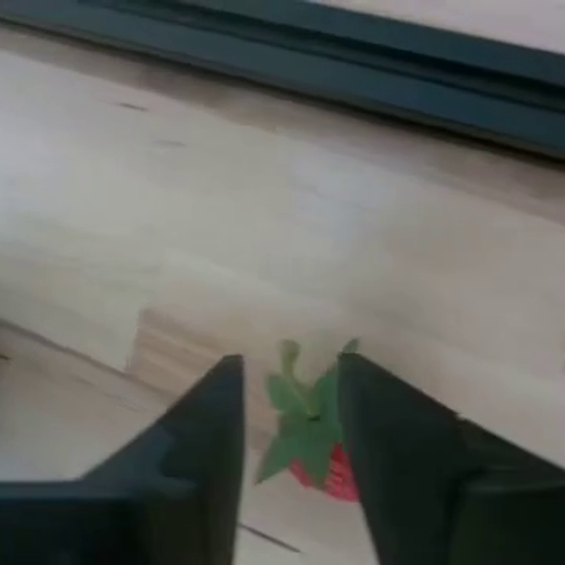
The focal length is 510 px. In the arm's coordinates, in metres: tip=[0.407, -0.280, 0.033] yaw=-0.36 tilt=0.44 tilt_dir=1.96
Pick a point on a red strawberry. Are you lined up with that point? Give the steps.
Red strawberry: pixel (333, 487)
Where the gripper would land: (320, 345)
Offset right in the picture ≈ 0.005 m
Offset up in the picture ≈ -0.041 m
Picture right, in the arm's axes = (cos(yaw), sin(yaw)) = (cos(-0.36), sin(-0.36)) = (0.936, -0.352)
Picture up, in the arm's axes = (-sin(yaw), cos(yaw)) = (0.352, 0.936)
Move = offset right · picture right + offset up · picture up = 0.005 · (0.936, -0.352) + (-0.041) · (0.352, 0.936) = (-0.010, -0.040) m
Target = tip + move = (0.407, -0.280) + (-0.010, -0.040) = (0.397, -0.320) m
Distance to move = √((-0.010)² + (-0.040)²) = 0.041 m
Lined up (within 0.02 m)? 0.041 ≥ 0.02, so no
